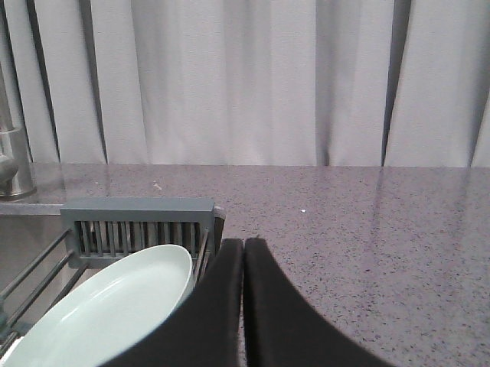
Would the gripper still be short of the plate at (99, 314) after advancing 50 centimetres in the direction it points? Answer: nope
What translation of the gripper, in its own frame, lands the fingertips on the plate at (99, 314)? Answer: 13.4 centimetres left / 18.8 centimetres down / 18.8 centimetres forward
